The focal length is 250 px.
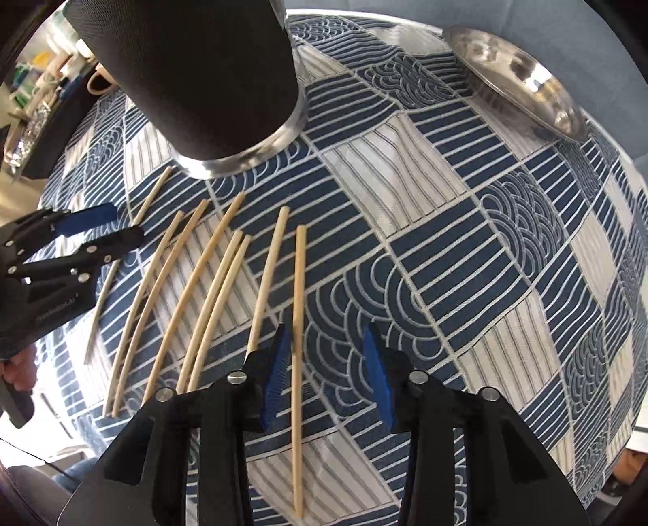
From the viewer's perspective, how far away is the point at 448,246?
13.2 centimetres

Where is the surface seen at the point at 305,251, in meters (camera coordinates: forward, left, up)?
(0.137, 0.010, 0.009)

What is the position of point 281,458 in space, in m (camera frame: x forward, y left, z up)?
(0.115, 0.025, -0.113)

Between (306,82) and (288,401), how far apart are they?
23.4 centimetres

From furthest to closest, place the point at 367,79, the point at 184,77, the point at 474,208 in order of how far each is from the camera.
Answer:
the point at 367,79, the point at 474,208, the point at 184,77

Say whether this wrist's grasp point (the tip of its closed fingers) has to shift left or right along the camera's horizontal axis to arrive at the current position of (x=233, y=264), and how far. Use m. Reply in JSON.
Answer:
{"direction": "left", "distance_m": 0.053}

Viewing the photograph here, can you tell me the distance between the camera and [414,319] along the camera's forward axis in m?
0.126

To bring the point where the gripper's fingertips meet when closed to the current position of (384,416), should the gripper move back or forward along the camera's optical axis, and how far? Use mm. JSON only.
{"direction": "back", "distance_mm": 58}

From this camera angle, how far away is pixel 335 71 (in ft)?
0.551

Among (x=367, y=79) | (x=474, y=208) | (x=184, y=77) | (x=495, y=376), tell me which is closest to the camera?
(x=184, y=77)

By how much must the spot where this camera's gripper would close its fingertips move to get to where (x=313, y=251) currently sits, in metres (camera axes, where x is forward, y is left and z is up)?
(0.008, 0.007, 0.046)

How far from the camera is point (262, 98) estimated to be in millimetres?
113

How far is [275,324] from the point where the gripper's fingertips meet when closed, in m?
0.028

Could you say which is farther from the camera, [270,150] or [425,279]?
[270,150]

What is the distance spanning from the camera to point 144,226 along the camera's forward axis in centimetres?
15.1

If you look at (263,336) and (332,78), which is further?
(332,78)

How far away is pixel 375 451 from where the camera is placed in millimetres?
113

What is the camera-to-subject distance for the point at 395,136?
0.481 ft

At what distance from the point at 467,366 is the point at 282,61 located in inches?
7.99

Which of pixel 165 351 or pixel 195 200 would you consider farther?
pixel 195 200

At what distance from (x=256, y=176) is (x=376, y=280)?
99 millimetres

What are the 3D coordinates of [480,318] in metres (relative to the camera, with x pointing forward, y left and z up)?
(0.123, -0.092, -0.029)

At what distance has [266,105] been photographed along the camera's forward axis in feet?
0.395

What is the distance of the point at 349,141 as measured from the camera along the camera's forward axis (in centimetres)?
15.0

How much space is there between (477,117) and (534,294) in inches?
5.84

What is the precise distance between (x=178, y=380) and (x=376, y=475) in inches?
5.37
